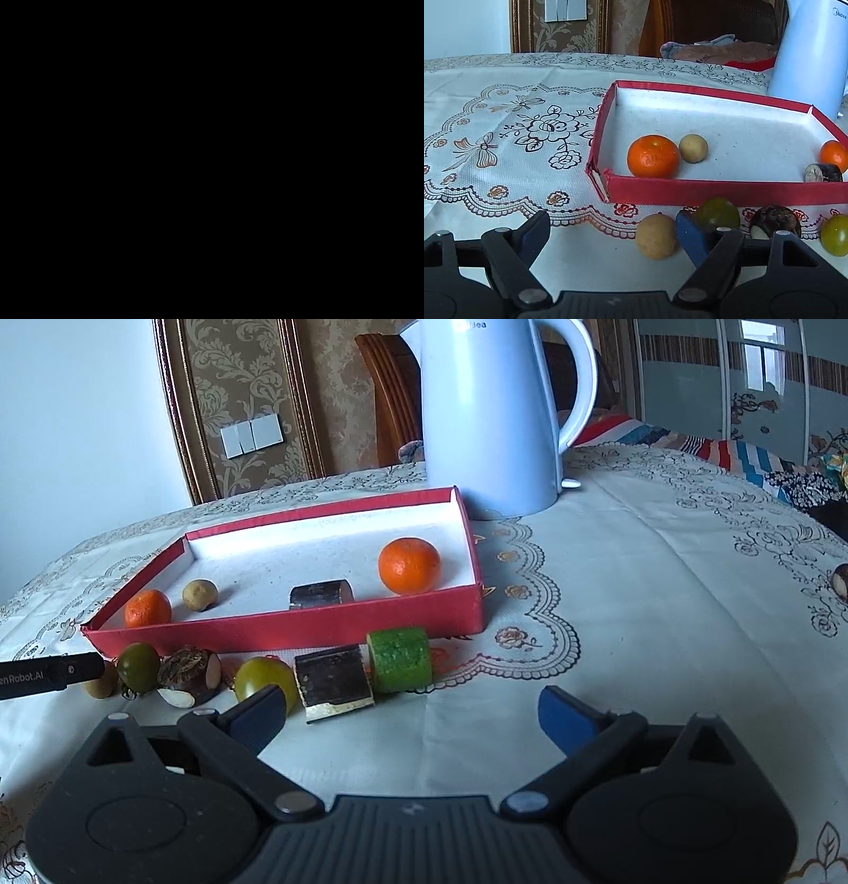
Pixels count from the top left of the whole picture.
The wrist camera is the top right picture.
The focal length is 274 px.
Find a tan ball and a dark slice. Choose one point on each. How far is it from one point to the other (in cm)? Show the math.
Tan ball: pixel (693, 148), depth ≈ 24.4 cm
Dark slice: pixel (823, 173), depth ≈ 19.4 cm
Offset in the image plane ≈ 12.0 cm
Depth offset = 24.4 - 19.4 = 5.0 cm
Distance = √(offset in the image plane² + depth offset²) = √(12.0² + 5.0²) = 13.0 cm
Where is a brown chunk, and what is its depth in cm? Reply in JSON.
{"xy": [775, 223], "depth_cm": 16.0}
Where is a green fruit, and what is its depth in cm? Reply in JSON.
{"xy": [718, 214], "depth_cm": 16.3}
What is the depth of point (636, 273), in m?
0.155
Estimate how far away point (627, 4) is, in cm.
110.3
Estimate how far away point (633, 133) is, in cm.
29.6
